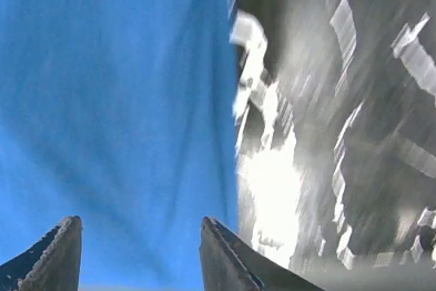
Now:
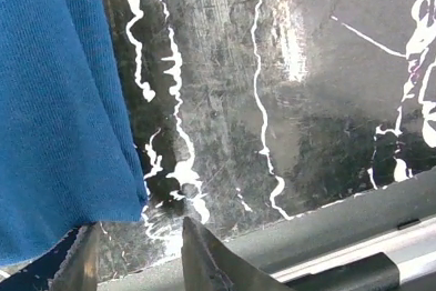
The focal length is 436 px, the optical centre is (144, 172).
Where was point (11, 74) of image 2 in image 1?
[198, 149]
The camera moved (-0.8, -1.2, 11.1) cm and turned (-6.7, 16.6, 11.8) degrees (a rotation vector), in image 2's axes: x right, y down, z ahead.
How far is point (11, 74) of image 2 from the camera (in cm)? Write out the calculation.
In image 1: (198, 149)
Lens distortion: small
With the camera's turn undone = (198, 149) rotated by (6.7, -16.6, -11.8) degrees = (60, 99)
Disparity in x = 60 - 11 = 49 px
Pixels from centre = 60 - 144 = -84 px
Depth = (focal length * move right - pixels from centre * move ahead) / disparity = (436 * (-0.8) - (-84) * 11.1) / 49 = (-348.8 - (-932.4)) / 49 = 583.6 / 49 = 11.9 cm
